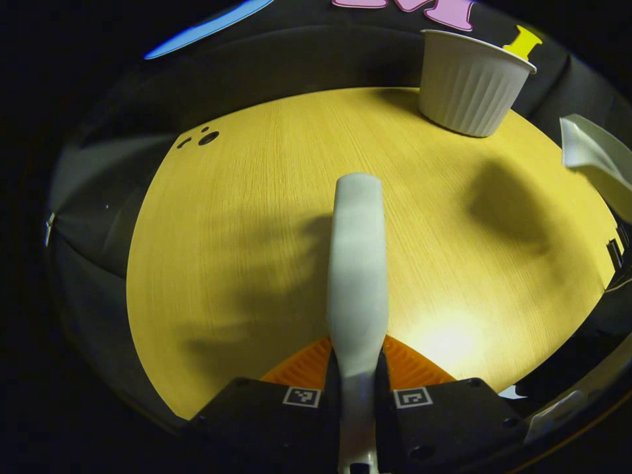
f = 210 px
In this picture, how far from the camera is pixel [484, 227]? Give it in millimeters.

Approximately 183 millimeters.

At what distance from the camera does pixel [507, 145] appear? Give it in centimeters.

Approximately 23.7 centimeters.

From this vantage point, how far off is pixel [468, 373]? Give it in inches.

Approximately 4.7 inches.

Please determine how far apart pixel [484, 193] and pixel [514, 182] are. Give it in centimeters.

Approximately 9.0 centimeters.

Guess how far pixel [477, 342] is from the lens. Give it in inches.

Approximately 5.1 inches.

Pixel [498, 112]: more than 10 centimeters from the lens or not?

Yes.

